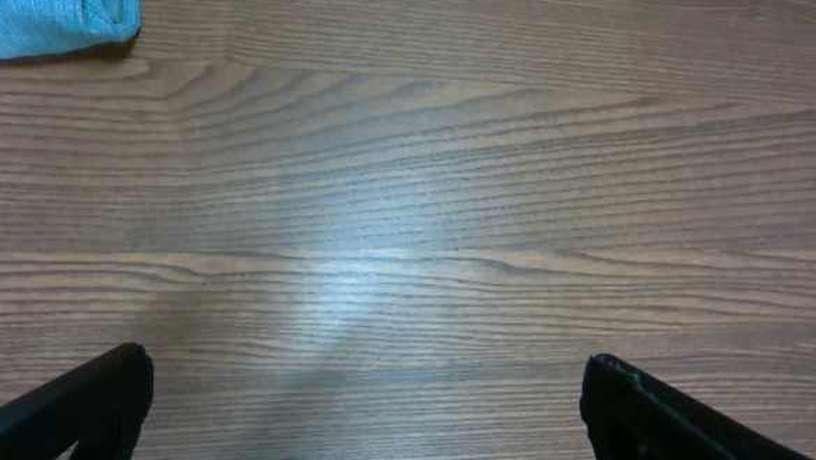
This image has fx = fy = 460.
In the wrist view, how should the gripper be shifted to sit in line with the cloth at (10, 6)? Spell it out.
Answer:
left nineteen centimetres and up six centimetres
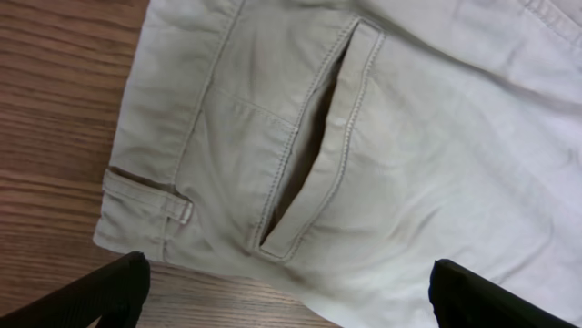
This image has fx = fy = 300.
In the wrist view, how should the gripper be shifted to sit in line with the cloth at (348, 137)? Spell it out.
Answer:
right four centimetres and up zero centimetres
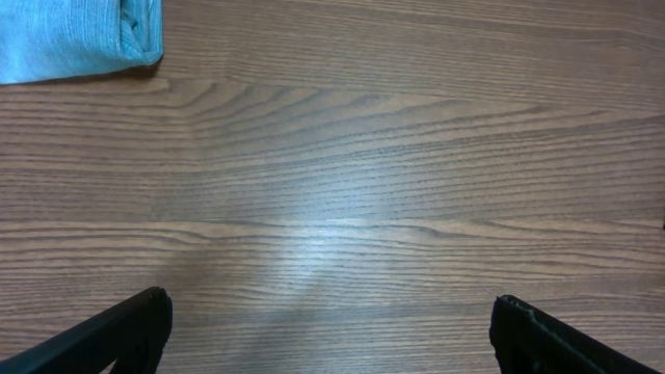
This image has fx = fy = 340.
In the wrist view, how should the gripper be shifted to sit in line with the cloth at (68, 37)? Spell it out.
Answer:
left eighteen centimetres and up six centimetres
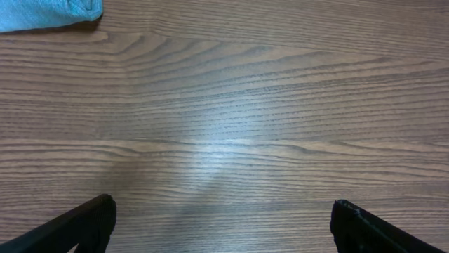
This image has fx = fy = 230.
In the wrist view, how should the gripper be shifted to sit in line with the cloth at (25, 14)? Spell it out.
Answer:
left nineteen centimetres and up seven centimetres
